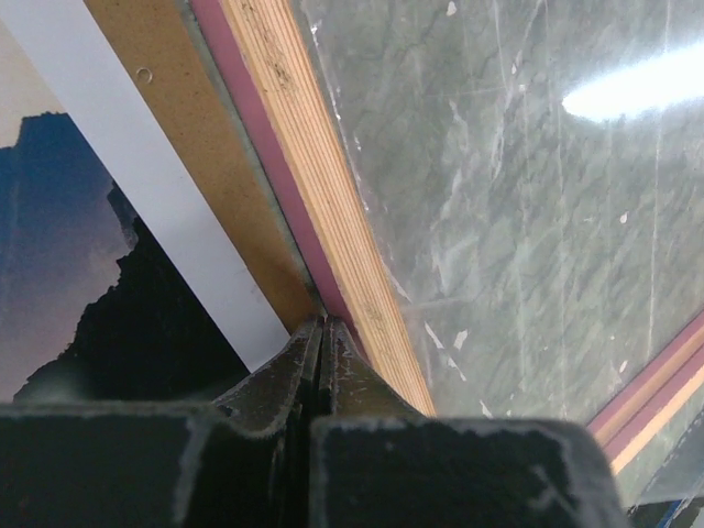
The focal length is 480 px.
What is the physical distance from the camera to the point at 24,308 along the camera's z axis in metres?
0.11

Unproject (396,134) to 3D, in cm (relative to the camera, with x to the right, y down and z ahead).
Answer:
(1.4, -4.2, 15.4)

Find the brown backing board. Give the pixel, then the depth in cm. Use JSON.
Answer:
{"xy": [172, 109], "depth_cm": 11.1}

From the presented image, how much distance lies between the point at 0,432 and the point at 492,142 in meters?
0.17

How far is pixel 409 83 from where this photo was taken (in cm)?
15.2

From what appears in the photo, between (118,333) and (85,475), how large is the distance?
0.10 m

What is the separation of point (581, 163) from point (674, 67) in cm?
7.4

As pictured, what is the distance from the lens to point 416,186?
0.16 meters

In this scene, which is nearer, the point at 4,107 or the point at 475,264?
the point at 4,107

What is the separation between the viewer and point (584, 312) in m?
0.24

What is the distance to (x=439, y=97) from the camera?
0.16 meters

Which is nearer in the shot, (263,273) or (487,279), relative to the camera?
(263,273)

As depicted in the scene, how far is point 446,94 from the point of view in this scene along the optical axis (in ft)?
0.53

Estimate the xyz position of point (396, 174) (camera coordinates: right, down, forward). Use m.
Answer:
(0.015, -0.030, 0.158)

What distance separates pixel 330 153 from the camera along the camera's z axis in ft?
0.43

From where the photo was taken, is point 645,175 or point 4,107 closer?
point 4,107

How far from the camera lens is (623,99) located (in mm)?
211
